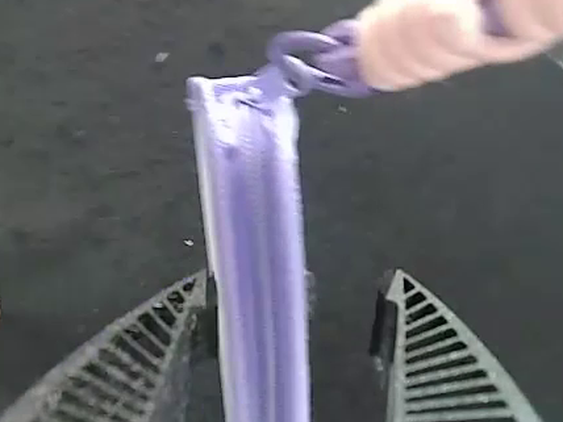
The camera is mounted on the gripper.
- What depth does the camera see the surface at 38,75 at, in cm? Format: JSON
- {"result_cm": 38.1}
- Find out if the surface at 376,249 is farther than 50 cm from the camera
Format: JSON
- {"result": false}
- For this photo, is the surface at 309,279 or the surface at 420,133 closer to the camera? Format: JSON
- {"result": "surface at 309,279"}
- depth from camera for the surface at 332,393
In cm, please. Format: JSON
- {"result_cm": 32.2}
